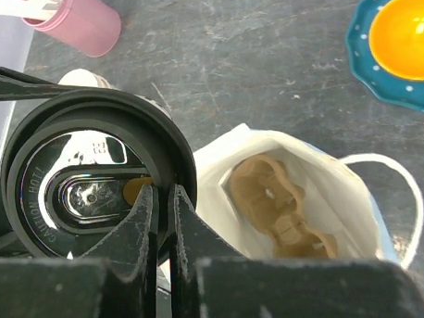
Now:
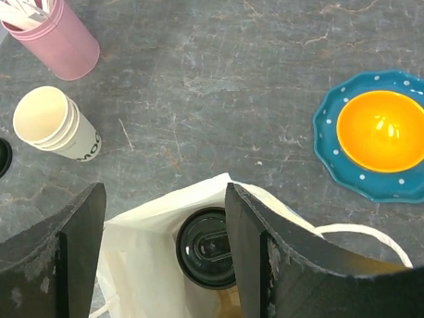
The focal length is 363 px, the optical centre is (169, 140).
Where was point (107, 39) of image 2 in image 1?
[125, 6]
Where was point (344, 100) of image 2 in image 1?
[378, 9]
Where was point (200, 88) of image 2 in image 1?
[223, 33]
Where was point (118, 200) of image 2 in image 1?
hidden
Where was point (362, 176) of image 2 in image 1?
[409, 88]
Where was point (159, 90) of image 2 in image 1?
[184, 45]
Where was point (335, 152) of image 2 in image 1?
[375, 68]
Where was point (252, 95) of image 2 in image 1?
[277, 28]
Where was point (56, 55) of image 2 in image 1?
[80, 36]
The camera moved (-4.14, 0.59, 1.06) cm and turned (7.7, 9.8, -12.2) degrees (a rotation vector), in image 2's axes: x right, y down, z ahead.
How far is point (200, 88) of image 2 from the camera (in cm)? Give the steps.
Same point in image 1: (223, 33)
Lens distortion: small
Corrected for the turn = (223, 33) rotated by (-7.7, -9.8, 12.2) degrees = (176, 92)
Disparity in x = 176 - 200 = -24 px
Pixels from centre = 176 - 169 = 7 px
Depth = (focal length * move right - pixels from centre * move ahead) / disparity = (363 * (-4.14) - 7 * 1.06) / (-24) = (-1502.82 - 7.42) / (-24) = -1510.24 / (-24) = 62.9 cm
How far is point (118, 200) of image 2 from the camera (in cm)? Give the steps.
Same point in image 1: hidden, so can't triangulate
Estimated depth: about 59.6 cm
